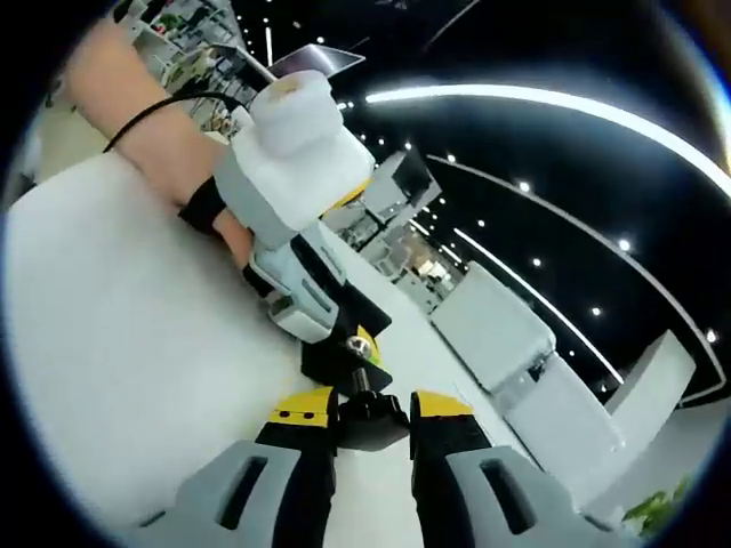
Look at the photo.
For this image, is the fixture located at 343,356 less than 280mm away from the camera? Yes.
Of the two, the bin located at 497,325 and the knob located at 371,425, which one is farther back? The bin.
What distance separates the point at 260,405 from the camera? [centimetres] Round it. 9cm.
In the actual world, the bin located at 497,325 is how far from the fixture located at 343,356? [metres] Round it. 0.69m.
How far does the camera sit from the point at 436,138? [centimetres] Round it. 378cm.
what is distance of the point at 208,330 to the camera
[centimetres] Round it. 10cm.
